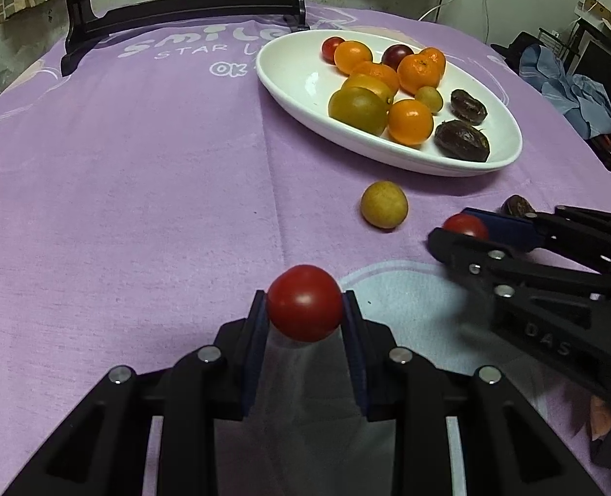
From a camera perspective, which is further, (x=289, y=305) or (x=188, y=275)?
(x=188, y=275)

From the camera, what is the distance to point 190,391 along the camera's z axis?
0.064 meters

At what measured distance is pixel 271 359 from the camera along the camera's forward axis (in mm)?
125

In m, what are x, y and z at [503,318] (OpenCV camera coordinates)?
(0.072, 0.027, 0.091)

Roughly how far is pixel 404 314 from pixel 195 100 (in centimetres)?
22.5

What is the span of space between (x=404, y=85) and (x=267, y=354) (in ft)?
0.890

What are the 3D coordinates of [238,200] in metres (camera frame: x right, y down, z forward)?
(-0.039, -0.027, 0.167)

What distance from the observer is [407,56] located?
244 millimetres

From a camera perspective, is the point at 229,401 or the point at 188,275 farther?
the point at 188,275

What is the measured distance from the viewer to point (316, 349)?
13.0 centimetres

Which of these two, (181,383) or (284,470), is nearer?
(181,383)

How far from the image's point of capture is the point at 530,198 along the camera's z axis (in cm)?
20.7

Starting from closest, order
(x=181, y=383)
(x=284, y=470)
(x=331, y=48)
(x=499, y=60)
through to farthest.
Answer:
(x=181, y=383), (x=284, y=470), (x=331, y=48), (x=499, y=60)

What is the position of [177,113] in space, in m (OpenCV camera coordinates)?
(-0.103, -0.105, 0.206)

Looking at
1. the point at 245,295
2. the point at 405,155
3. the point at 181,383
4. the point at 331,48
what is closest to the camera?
the point at 181,383

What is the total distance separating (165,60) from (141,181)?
196mm

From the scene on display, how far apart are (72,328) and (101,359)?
25 mm

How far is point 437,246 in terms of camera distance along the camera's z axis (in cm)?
15.5

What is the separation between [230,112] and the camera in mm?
211

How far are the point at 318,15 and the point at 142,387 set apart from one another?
544 mm

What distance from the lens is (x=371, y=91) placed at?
7.65 inches

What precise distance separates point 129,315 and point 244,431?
75 millimetres

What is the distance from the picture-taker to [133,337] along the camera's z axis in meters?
0.119
